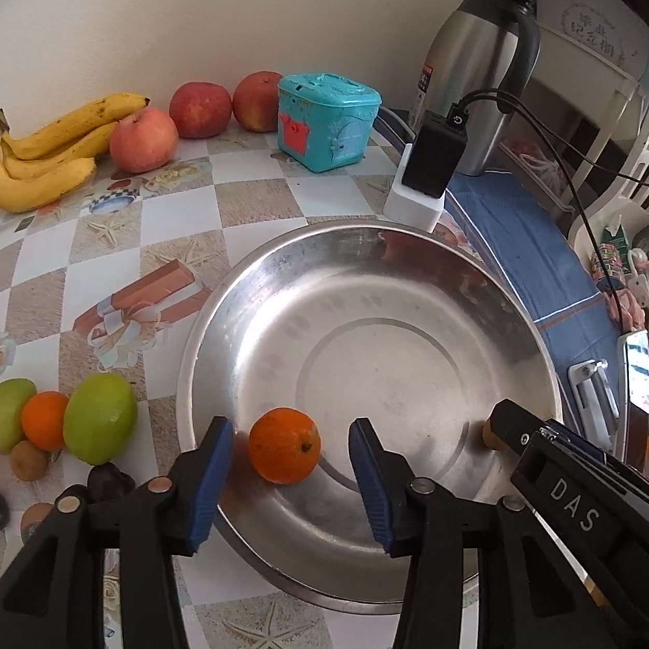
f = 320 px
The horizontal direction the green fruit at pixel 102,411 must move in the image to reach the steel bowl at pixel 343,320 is right.
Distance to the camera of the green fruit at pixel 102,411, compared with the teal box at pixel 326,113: closer.
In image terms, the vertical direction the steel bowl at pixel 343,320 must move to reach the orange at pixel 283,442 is down.
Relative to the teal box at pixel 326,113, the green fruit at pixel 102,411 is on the left in the image.
